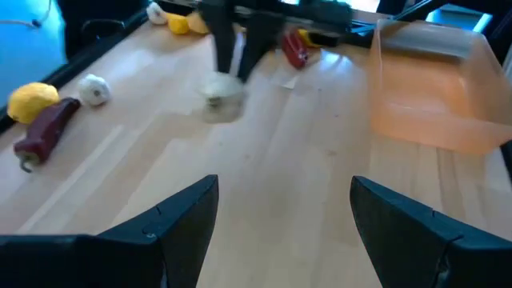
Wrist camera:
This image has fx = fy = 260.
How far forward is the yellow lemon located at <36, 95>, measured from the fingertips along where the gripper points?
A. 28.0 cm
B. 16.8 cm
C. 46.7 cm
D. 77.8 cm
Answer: A.
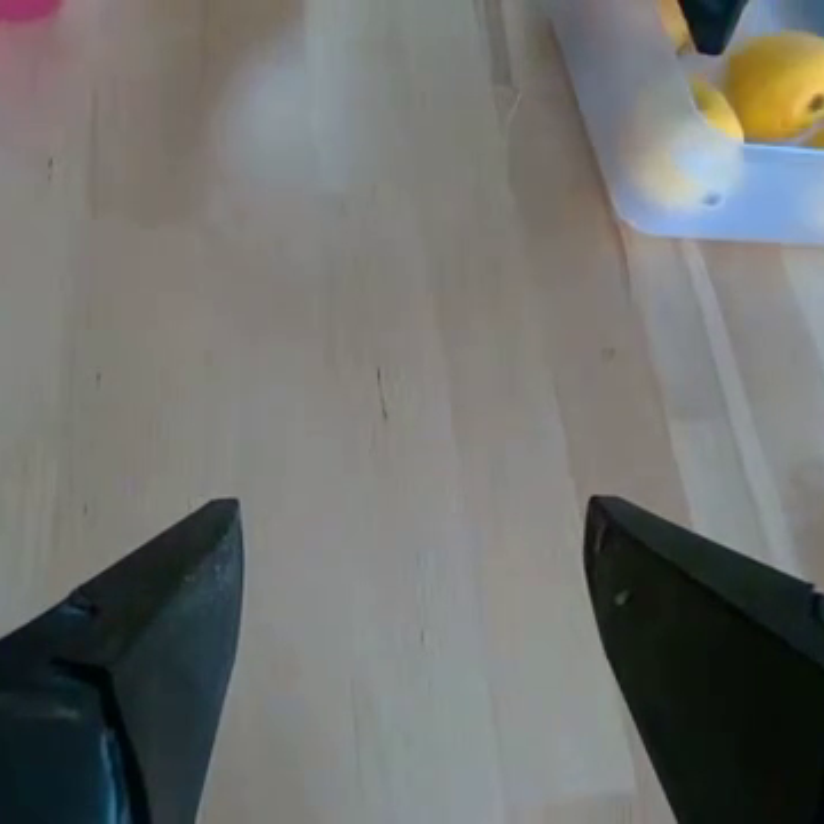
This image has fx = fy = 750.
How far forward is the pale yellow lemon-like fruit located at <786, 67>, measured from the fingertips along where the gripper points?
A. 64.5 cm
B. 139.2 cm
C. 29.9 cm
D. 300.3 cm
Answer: C.
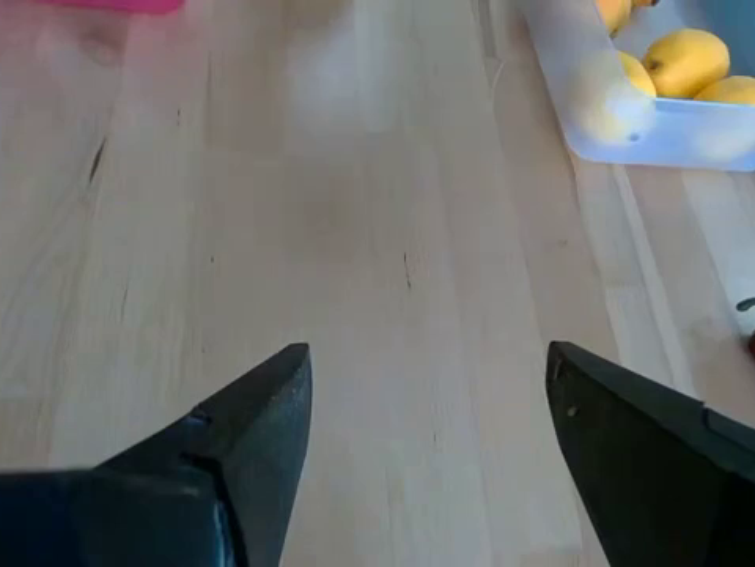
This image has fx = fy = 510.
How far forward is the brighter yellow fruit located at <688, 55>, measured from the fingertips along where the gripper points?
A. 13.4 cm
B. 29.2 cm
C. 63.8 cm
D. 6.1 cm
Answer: B.
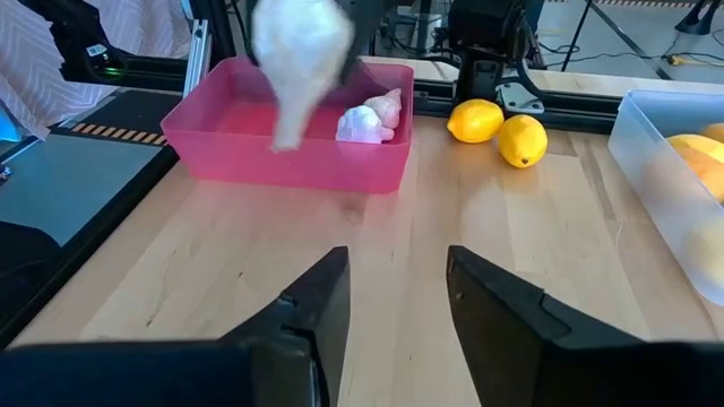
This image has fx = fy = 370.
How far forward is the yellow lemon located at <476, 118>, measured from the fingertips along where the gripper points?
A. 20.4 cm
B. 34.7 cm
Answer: B.
